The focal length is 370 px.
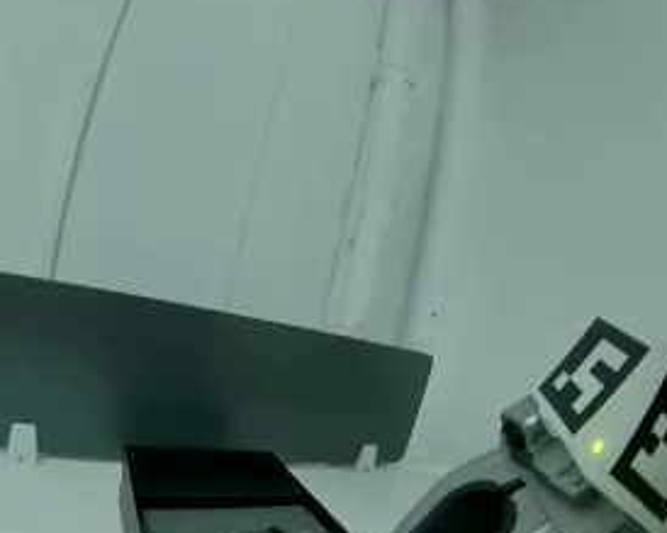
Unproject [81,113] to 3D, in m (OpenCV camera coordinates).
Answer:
(-0.380, -0.265, 0.496)

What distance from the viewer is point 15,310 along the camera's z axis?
0.341 meters

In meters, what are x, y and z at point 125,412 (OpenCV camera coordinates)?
(-0.281, 0.192, 0.417)

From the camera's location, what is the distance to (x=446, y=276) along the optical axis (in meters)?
0.834

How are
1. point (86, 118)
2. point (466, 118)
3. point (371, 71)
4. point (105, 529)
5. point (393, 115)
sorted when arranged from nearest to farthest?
point (105, 529) → point (86, 118) → point (393, 115) → point (371, 71) → point (466, 118)

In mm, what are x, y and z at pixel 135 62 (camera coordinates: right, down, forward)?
(-312, -363, 549)

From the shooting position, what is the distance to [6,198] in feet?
1.397

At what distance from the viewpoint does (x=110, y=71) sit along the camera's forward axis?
1.726 feet

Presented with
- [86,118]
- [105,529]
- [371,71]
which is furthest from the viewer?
[371,71]

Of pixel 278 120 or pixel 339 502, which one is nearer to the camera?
pixel 339 502

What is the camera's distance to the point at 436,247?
84.0cm

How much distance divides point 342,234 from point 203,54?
43.0 cm

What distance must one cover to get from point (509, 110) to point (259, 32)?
71.6 centimetres

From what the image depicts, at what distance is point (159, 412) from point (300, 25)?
0.786 metres

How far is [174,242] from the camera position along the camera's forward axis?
58.3 centimetres

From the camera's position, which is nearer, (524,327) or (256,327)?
(256,327)

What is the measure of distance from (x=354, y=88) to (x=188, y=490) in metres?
0.813

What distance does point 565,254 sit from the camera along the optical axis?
2.696ft

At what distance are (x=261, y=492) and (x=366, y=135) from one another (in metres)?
0.705

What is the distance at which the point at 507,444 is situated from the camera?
0.639 feet

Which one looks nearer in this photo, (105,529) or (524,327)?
(105,529)

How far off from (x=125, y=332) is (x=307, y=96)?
0.575 meters

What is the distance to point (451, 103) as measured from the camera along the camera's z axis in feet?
3.049
